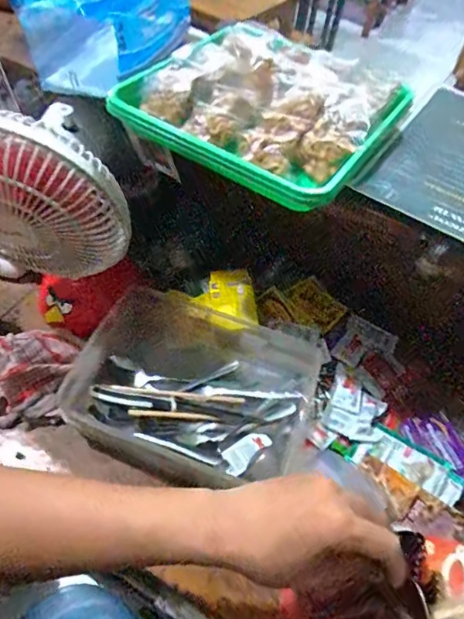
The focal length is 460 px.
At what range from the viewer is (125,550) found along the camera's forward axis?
0.32 meters

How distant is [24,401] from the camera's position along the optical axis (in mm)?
565

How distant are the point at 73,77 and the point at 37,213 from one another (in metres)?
0.16

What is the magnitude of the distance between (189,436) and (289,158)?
1.114 feet

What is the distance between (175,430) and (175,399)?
0.04 m

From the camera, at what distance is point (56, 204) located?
1.411 feet

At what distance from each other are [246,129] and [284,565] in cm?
35.8

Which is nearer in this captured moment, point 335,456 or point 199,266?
point 335,456

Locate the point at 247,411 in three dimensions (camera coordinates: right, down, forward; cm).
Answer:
(2.0, 13.0, 58.9)

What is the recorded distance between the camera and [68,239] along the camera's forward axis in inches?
18.84

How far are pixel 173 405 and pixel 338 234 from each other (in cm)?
33.4

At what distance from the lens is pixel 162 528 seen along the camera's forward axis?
0.32 m

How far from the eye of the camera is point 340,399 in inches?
23.09

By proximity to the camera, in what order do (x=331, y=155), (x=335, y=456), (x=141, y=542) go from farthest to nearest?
(x=335, y=456), (x=331, y=155), (x=141, y=542)

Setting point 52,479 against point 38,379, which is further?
point 38,379

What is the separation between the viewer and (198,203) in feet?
2.06

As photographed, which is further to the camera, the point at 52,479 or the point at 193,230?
the point at 193,230

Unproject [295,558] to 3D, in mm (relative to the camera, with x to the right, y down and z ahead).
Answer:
(43, 166, 309)

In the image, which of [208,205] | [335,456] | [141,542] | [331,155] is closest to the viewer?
[141,542]

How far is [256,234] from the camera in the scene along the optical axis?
0.67 m

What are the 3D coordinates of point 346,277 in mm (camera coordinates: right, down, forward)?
(169, -48, 683)

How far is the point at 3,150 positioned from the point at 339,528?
411mm

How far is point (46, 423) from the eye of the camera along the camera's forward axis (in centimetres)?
58.4
